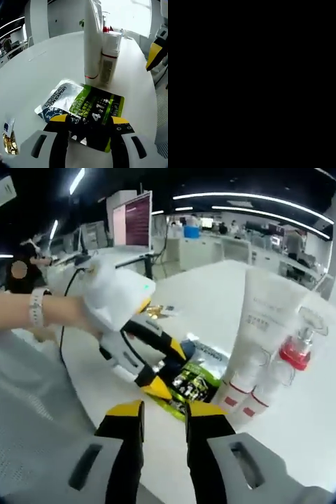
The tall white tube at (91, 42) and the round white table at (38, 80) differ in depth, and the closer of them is the tall white tube.
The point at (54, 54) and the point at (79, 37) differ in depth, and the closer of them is the point at (54, 54).
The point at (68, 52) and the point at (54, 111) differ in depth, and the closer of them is the point at (54, 111).
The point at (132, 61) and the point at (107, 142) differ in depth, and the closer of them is the point at (107, 142).
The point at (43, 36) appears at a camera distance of 79.5 inches.
